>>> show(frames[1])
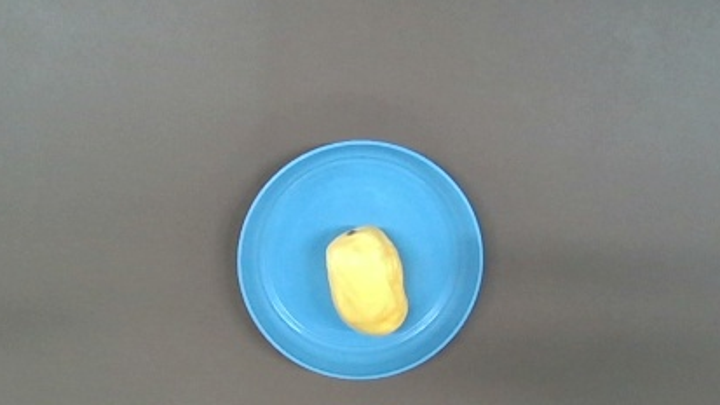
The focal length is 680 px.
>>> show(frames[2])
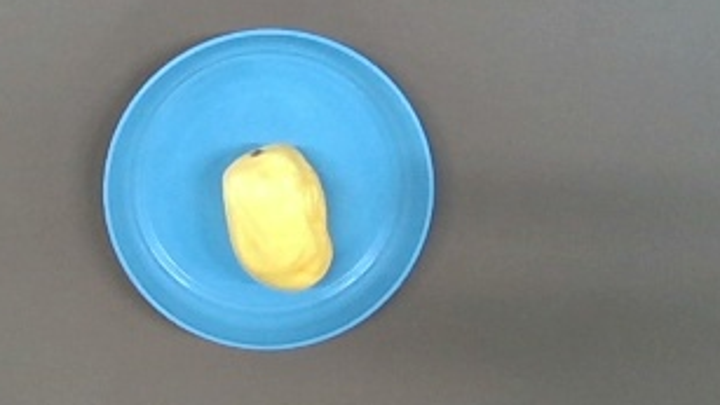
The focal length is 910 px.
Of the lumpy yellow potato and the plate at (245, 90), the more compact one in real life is the lumpy yellow potato.
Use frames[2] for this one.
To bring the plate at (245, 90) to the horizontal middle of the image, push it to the right.
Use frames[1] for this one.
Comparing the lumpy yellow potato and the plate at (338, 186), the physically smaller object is the lumpy yellow potato.
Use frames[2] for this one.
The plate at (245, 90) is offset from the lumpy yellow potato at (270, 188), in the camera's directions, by 15 millimetres to the left, 58 millimetres up and 27 millimetres forward.
